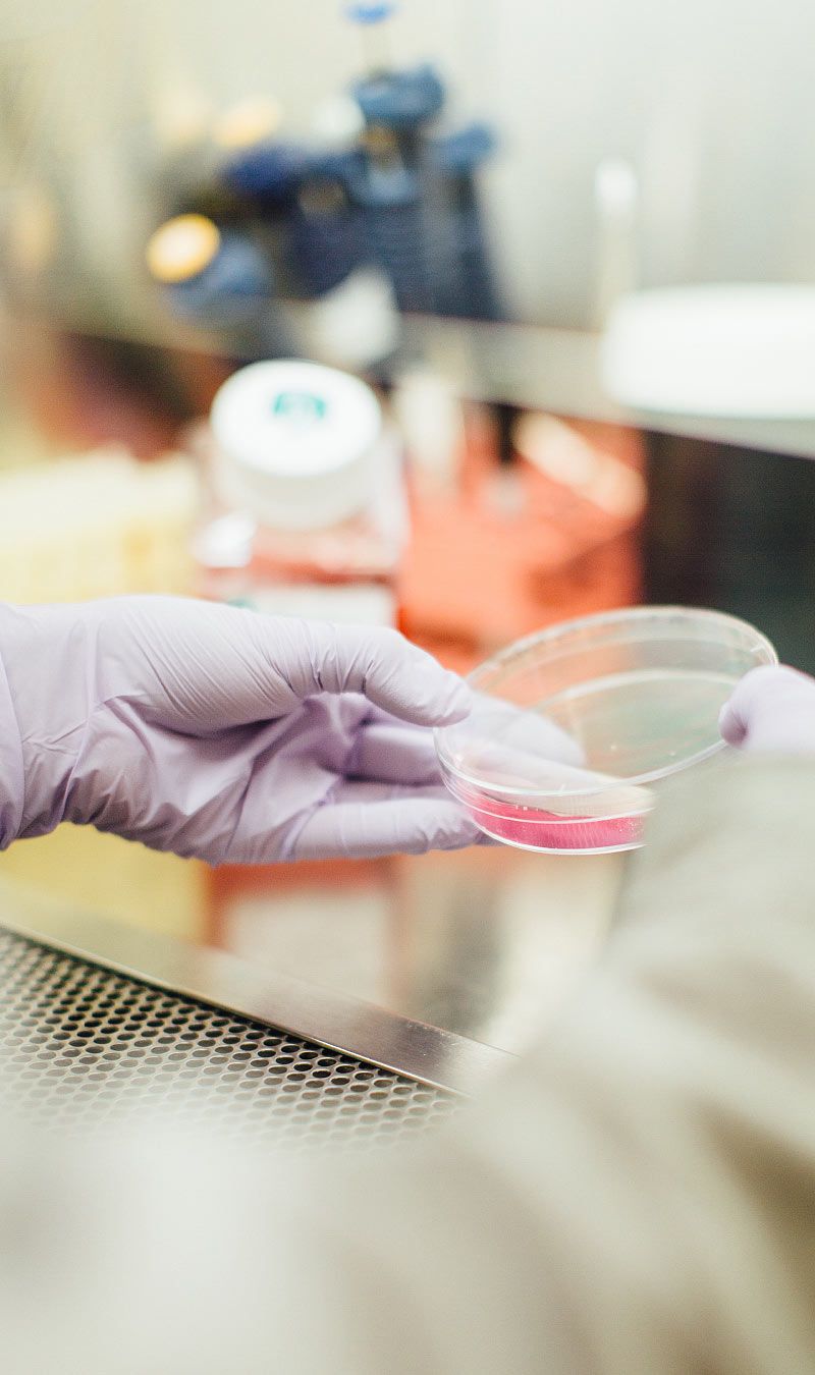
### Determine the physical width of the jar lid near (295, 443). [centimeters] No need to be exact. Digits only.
7

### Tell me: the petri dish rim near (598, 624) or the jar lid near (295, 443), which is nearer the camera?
petri dish rim

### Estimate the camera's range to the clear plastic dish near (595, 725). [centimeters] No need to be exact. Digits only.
42

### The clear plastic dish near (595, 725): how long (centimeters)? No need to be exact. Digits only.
10

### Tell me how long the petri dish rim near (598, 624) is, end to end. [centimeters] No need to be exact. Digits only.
10

